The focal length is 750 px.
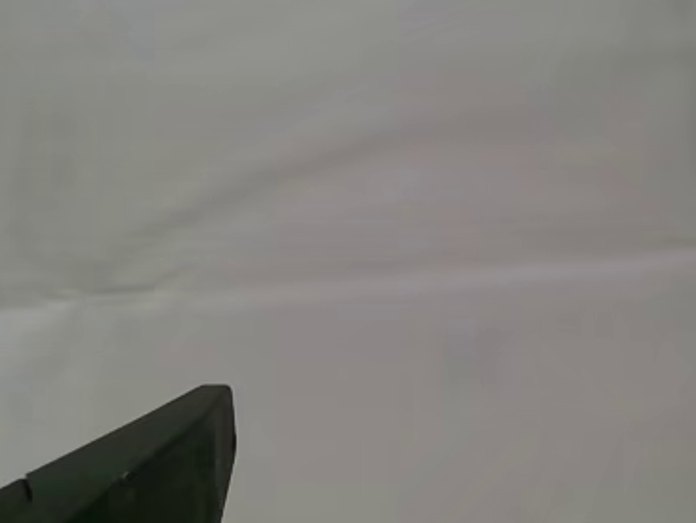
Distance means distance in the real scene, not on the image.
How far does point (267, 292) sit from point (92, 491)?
23.9 cm

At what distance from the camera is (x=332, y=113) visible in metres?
0.334

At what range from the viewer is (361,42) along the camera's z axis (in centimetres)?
34.4

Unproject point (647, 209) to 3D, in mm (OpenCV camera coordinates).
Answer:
(130, -23, 317)

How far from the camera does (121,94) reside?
33.7 cm

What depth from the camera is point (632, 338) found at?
0.984 ft

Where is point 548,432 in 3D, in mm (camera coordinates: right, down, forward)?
(80, 68, 289)

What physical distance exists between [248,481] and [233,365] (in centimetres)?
4.6

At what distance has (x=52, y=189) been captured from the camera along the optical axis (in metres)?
0.324

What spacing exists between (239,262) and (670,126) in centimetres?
20.0

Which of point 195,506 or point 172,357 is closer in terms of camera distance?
point 195,506

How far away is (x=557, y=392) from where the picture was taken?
0.966ft

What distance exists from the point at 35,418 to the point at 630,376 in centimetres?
23.5

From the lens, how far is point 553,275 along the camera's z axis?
1.016 feet

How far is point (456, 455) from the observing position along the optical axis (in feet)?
0.944

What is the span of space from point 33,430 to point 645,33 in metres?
0.315

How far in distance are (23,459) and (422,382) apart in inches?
6.08

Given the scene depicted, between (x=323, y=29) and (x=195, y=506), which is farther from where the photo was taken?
(x=323, y=29)

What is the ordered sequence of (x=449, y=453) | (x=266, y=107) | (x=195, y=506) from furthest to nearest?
(x=266, y=107) → (x=449, y=453) → (x=195, y=506)

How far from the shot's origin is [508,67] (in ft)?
1.115

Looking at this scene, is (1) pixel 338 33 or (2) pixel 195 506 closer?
(2) pixel 195 506

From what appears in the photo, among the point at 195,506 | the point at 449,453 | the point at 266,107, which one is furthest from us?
the point at 266,107

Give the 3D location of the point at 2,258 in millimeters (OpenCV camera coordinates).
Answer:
(-139, -1, 315)
